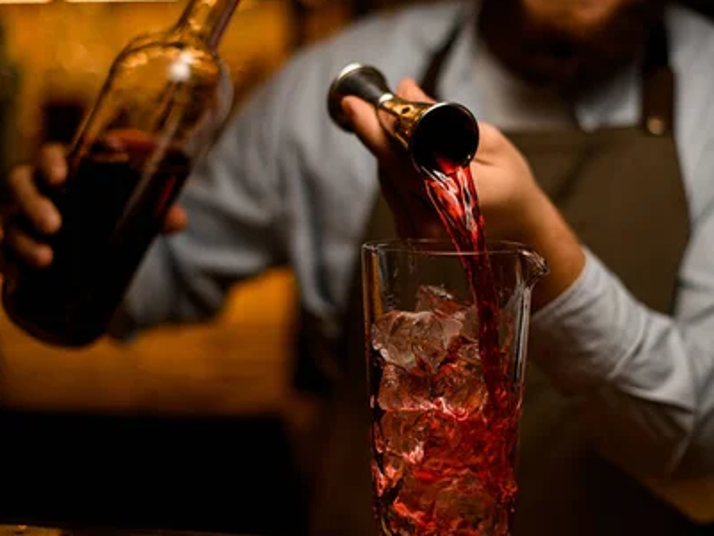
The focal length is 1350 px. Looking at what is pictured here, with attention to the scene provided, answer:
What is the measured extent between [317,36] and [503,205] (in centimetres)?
200

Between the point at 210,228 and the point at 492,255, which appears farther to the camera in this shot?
the point at 210,228

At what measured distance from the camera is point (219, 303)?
2.12 meters

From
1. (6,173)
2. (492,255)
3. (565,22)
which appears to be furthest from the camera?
(6,173)

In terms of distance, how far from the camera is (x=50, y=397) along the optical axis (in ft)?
11.1

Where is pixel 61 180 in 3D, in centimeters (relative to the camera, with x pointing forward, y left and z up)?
(139, 30, 9)

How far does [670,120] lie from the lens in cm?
191

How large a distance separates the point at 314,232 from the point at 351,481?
374 mm

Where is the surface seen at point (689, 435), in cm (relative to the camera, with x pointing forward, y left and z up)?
(152, -38, -19)

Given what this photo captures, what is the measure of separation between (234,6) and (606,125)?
763 mm

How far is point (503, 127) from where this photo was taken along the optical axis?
1.97m

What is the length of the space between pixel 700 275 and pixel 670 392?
32cm

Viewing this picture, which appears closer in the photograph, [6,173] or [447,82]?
[447,82]

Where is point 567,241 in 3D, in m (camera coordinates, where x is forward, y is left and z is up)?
(1.26, -0.20, 0.03)

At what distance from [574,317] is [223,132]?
3.57 ft

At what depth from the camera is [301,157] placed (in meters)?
2.03

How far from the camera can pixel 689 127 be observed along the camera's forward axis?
1890 mm

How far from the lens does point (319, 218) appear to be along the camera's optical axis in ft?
6.64

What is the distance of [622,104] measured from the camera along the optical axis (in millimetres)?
1967

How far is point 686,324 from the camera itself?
175 cm

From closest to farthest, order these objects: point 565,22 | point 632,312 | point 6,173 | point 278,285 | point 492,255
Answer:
1. point 492,255
2. point 632,312
3. point 565,22
4. point 6,173
5. point 278,285

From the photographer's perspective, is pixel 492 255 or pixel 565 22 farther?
pixel 565 22

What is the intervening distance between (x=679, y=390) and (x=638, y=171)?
468 millimetres
